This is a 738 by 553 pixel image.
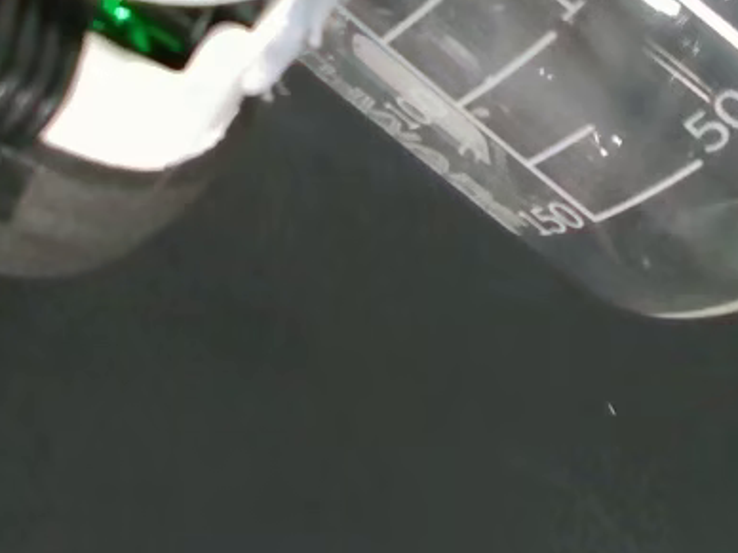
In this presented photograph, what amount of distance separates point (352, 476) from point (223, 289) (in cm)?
5.3

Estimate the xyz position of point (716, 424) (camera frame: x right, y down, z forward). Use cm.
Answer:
(8.7, 3.7, 29.7)

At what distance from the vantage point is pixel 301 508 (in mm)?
264

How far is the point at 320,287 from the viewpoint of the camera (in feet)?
0.902

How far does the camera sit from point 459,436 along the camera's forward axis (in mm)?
278

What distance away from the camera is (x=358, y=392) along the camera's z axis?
0.895ft

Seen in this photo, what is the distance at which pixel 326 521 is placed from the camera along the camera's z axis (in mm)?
265

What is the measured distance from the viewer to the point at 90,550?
0.819 ft

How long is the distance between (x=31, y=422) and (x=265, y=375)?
0.053 meters

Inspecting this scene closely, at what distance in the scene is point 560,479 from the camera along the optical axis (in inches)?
11.13

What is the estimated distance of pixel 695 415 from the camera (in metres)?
0.296

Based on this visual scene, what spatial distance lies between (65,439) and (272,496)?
4.8cm

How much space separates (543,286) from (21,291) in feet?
0.411

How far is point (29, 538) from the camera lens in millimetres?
247

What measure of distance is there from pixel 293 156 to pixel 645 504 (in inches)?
4.75

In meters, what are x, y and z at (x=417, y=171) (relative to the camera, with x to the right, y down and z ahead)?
(0.012, -0.026, 0.287)

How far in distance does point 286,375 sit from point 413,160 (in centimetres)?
6.3

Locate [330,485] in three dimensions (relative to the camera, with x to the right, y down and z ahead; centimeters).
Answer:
(-0.9, 4.8, 26.7)
